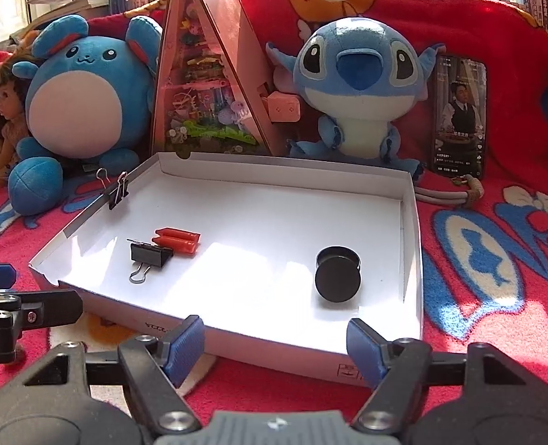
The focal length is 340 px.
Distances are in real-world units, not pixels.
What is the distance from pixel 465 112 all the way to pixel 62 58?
1.772 feet

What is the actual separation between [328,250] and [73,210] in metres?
0.303

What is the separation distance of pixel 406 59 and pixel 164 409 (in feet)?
1.225

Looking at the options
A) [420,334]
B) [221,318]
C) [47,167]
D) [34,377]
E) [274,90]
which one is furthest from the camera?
[274,90]

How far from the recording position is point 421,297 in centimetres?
19.8

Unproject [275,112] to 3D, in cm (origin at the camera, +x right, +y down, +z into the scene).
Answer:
(0.2, -13.4, 40.6)

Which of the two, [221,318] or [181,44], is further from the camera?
[181,44]

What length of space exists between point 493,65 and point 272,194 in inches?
13.50

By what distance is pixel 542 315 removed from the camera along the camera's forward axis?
0.207m

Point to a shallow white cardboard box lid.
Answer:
(411, 268)

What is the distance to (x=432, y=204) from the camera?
1.134 ft

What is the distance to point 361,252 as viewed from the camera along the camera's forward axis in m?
0.285

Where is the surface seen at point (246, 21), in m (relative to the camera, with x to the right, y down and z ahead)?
(-0.036, -0.264, 0.398)

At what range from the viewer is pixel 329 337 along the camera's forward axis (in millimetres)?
218

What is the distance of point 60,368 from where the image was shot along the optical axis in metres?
0.073

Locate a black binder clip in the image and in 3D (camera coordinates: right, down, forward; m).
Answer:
(150, 257), at (-0.104, 0.028, 0.275)

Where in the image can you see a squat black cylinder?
(337, 273)

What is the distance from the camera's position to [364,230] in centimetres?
30.9

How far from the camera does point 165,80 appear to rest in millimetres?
386

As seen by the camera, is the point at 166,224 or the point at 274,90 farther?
the point at 274,90
